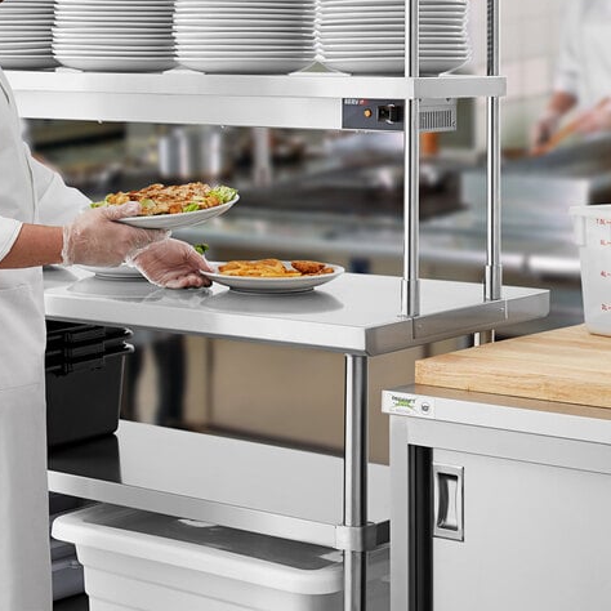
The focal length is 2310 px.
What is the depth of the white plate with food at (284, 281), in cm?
445.2
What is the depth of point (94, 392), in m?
5.135
